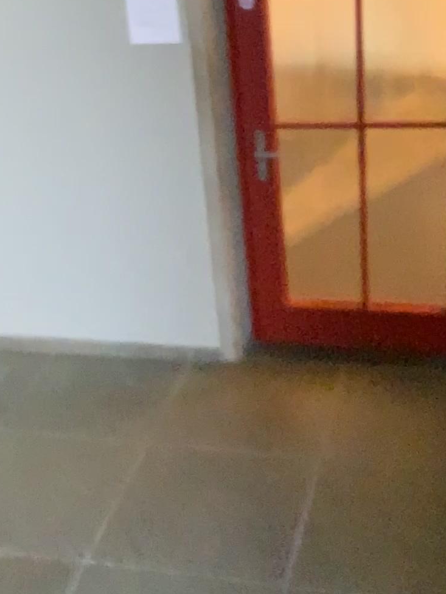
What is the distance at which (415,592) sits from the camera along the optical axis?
3281mm

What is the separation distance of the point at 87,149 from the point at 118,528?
1.61 meters

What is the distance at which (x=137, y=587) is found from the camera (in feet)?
11.2

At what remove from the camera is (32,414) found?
14.6 feet

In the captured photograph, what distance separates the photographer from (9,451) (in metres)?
4.20

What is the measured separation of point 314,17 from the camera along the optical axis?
3.87 meters

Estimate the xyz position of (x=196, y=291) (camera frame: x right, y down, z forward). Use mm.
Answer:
(-119, -26, 4480)

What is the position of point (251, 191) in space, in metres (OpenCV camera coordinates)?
(0.12, -0.47, 4.31)

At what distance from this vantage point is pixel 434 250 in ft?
13.8

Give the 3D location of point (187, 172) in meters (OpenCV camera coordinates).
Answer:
(-0.15, -0.53, 4.20)

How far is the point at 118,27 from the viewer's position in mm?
3956

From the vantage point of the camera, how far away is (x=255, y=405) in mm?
4322

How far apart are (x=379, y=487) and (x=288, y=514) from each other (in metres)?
0.37

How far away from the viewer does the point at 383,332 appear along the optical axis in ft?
14.7
